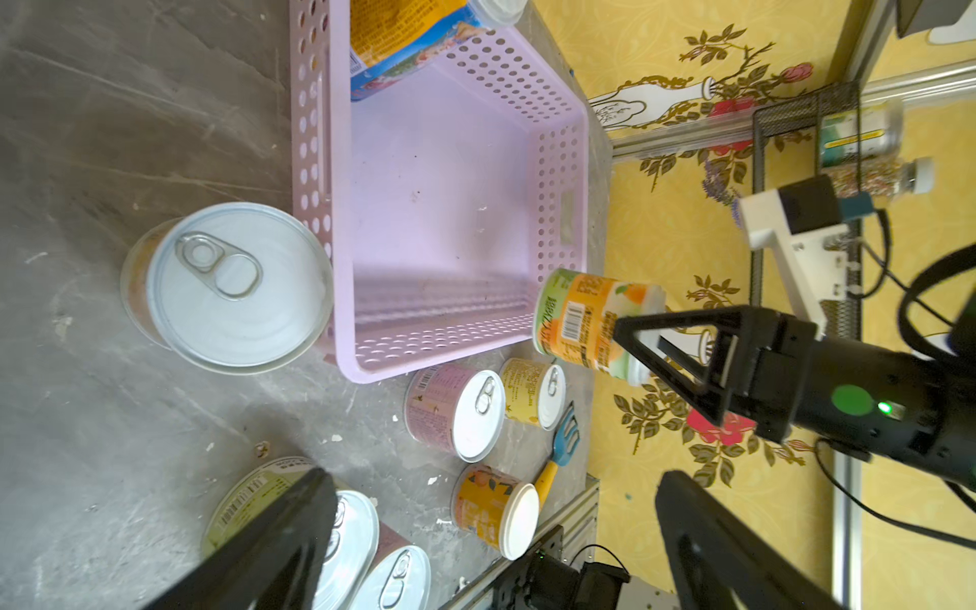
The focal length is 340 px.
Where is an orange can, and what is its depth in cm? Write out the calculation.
Location: (496, 502)
Opposite edges: (453, 494), (535, 527)
Size in the image = √((535 - 453)² + (527 - 494)²) = 88 px
Actual size ≈ 9.3 cm
Distance = focal length × actual size / size in the image = 340 × 9.3 / 88 = 35.9 cm
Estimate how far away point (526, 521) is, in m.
0.35
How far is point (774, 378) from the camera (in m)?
0.19
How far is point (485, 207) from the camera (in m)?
0.40
